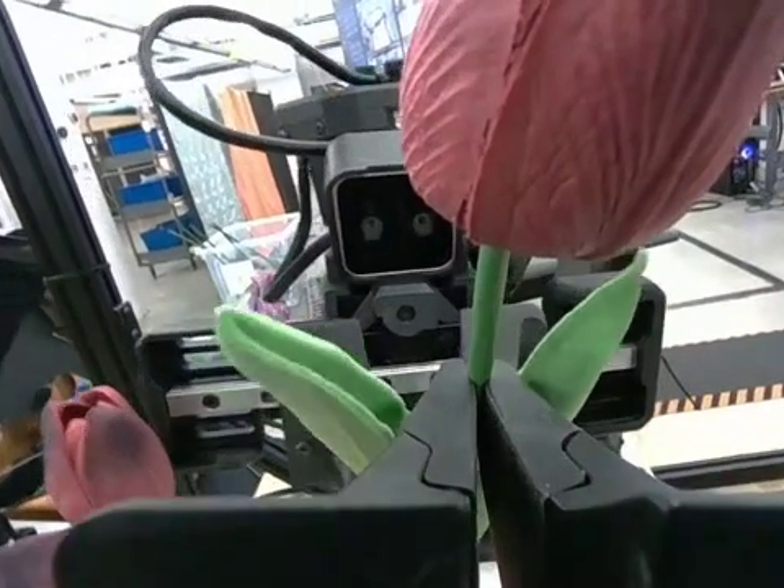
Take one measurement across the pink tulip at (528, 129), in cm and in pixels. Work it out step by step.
Real size ≈ 5.1 cm
Endpoints: (400, 129), (748, 129)
Size in pixels = 748 - 400 = 348 px
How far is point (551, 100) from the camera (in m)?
0.07
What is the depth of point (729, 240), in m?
3.64
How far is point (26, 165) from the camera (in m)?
0.36
